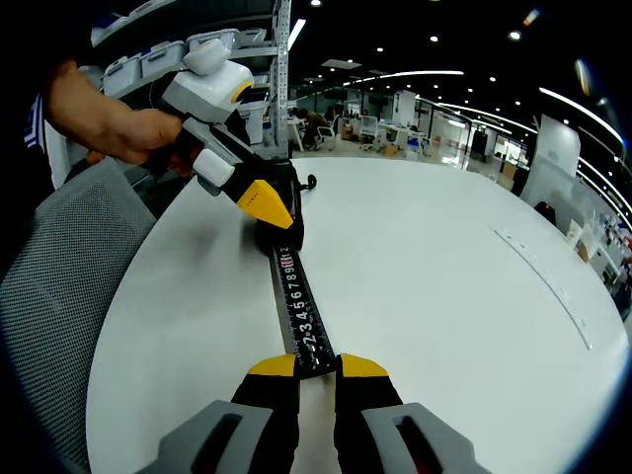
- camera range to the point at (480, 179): 633 millimeters
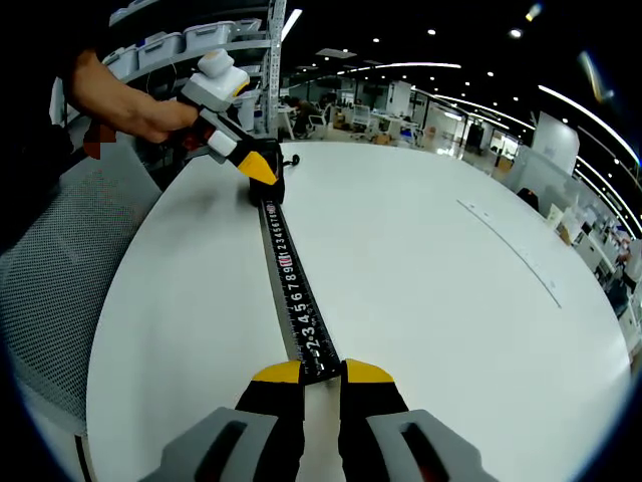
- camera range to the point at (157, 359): 106 millimeters
